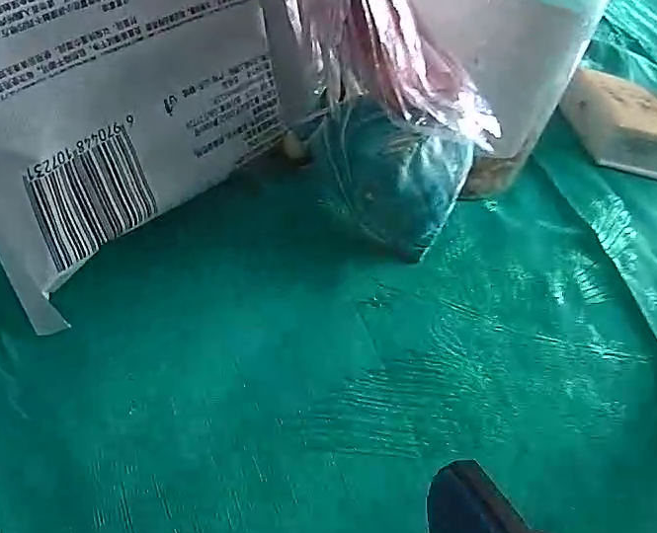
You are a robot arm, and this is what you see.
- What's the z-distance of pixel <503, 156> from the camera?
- 20.4 centimetres.
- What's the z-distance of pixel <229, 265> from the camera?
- 16.5 centimetres.
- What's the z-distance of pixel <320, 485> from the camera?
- 13.1 centimetres.
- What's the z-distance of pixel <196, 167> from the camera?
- 15.8 centimetres.
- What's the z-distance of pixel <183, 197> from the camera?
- 15.7 centimetres.
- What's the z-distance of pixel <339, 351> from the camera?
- 15.7 centimetres.
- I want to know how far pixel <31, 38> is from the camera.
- 11.8 centimetres.
